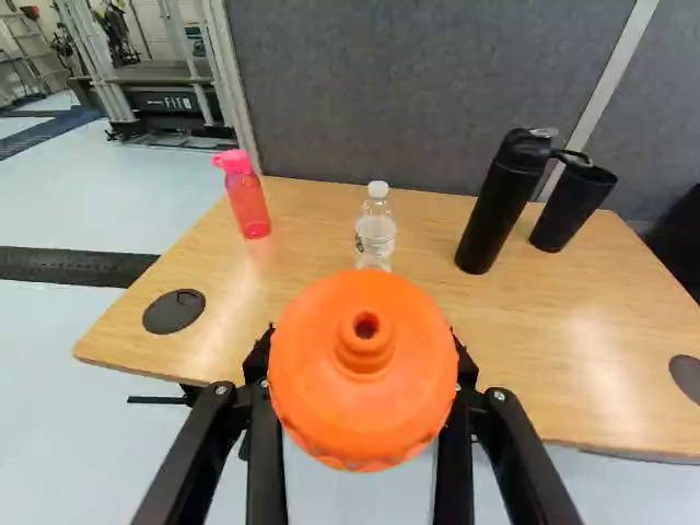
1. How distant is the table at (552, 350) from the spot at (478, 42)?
About 0.630 m.
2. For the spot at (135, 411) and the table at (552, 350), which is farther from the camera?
Looks like the spot at (135, 411).
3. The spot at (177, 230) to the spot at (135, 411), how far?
My estimate is 1.209 m.
